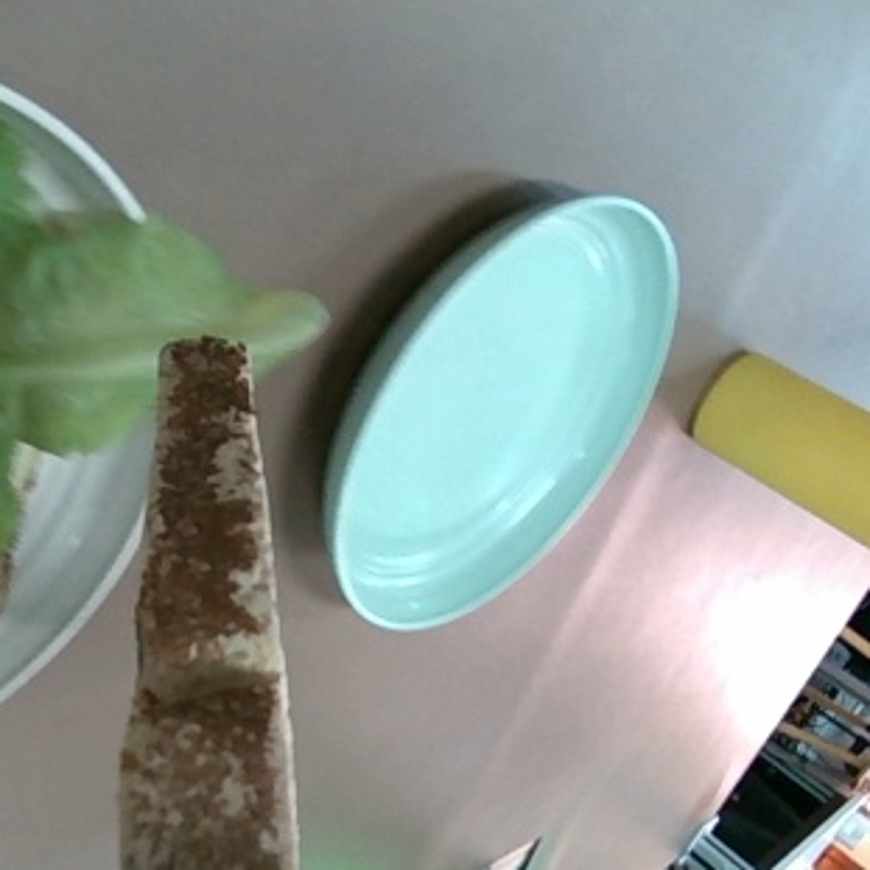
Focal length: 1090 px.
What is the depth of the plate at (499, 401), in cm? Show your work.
Actual span ≈ 19.1 cm
Edge pixels: (355, 606), (636, 205)
Span in pixels = √((636 − 355)² + (606 − 205)²) = 490 px
Depth = focal length × actual span / span in pixels = 1090 × 19.1 / 490 = 42.5 cm
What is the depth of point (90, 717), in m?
0.41
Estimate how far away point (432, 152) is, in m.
0.36
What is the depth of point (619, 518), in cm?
64.1
